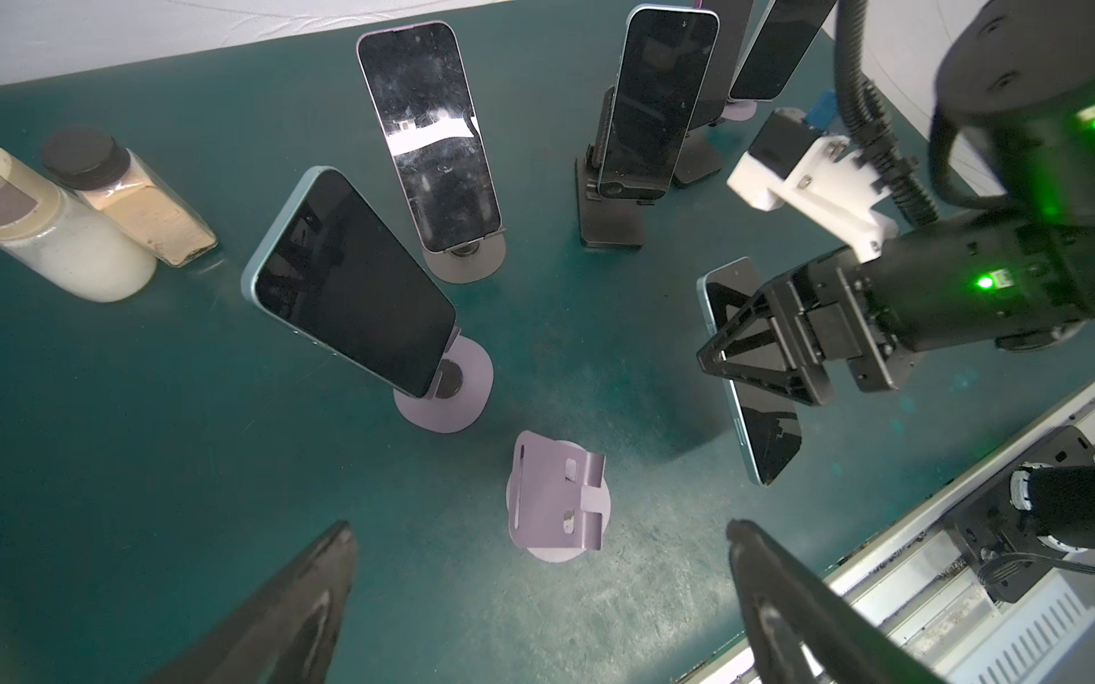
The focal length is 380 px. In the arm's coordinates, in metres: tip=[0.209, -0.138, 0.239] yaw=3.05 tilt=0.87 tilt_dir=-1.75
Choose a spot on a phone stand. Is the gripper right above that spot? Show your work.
Phone stand: at (450, 407)
Spot straight below the gripper: (512, 524)
Gap right in the image ~ -0.050 m
Gap up in the image ~ 0.082 m
Image right, in the arm's axes = (cos(yaw), sin(yaw)) = (cos(3.05), sin(3.05)) = (-0.996, 0.091)
Image up, in the arm's axes = (-sin(yaw), cos(yaw)) = (-0.091, -0.996)
Move = gap right * image right + gap up * image up = -0.050 * (-0.996, 0.091) + 0.082 * (-0.091, -0.996) = (0.042, -0.086) m
New position = tip + move = (0.209, -0.138) + (0.042, -0.086) = (0.251, -0.224) m
Distance to move = sqrt(0.042**2 + (-0.086)**2) = 0.096 m
Lined up (within 0.02 m)? 0.096 >= 0.02, so no
